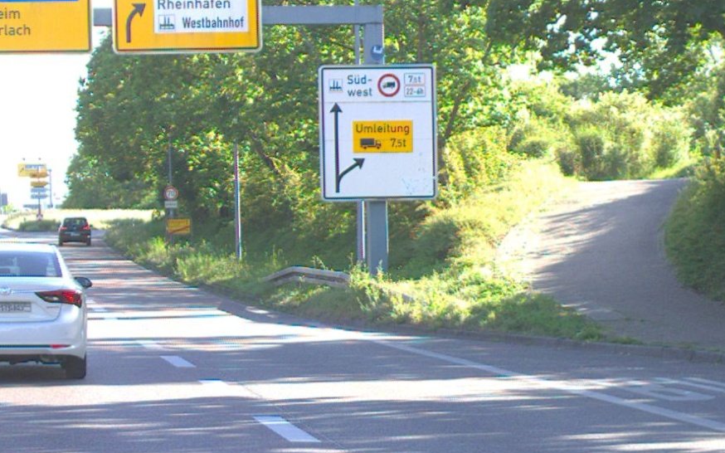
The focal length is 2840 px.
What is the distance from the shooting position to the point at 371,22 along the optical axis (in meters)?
67.1

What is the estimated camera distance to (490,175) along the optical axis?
6498 cm

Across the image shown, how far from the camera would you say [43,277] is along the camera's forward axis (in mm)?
29249

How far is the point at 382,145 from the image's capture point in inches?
2295

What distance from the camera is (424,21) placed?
64833 mm

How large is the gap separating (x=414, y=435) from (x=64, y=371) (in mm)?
9242

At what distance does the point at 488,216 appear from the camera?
53.3m

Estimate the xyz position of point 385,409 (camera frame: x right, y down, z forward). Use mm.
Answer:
(198, 1563, 24455)

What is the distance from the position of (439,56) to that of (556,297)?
1517 centimetres

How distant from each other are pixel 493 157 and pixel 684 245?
16.7 meters

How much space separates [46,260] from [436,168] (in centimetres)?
2949

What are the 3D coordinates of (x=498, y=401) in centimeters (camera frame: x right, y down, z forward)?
(123, 156, 2551)

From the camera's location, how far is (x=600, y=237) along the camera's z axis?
172 ft

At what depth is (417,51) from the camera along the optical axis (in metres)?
63.6

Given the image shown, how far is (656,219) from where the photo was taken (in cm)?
5404

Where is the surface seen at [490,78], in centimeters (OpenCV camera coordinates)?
(295, -340, 6575)
